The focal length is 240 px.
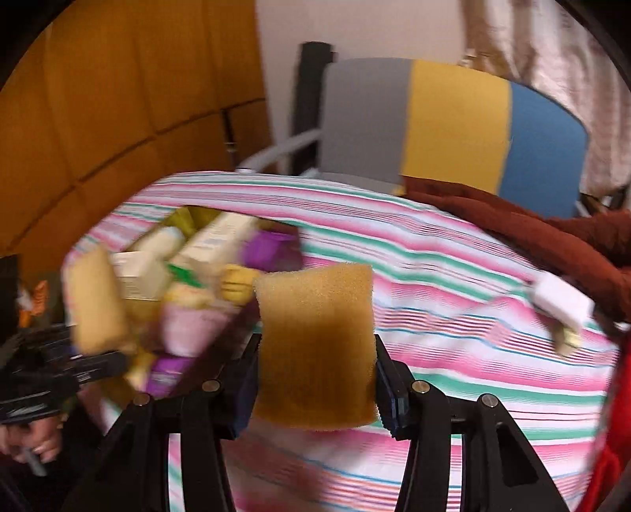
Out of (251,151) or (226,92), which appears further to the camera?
(251,151)

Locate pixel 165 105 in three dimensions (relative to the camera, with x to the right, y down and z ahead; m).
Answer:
(-0.600, -0.687, 0.651)

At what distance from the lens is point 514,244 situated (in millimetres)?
289

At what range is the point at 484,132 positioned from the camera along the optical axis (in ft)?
1.805

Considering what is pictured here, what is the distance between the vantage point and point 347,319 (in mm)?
99

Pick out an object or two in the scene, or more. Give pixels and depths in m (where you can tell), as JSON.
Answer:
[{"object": "cloth", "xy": [453, 354], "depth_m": 0.194}, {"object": "white block", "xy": [562, 301]}, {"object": "brown blanket", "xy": [552, 236]}, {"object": "box", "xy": [221, 342], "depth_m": 0.188}]

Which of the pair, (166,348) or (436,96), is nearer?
(166,348)

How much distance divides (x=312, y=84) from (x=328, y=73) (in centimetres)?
14.1

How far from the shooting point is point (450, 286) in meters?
0.253

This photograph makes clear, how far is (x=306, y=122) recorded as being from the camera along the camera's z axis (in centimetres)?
95.3

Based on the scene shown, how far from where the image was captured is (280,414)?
0.093 m

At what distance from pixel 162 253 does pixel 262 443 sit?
11.61 inches

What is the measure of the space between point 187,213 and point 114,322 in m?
0.316

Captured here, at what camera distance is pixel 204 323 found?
7.23 inches

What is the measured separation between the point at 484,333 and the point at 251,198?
44.2 centimetres

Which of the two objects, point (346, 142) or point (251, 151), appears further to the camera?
point (251, 151)

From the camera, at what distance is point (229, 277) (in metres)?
0.223

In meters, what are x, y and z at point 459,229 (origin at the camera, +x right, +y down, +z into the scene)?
(0.228, -0.073, 0.329)
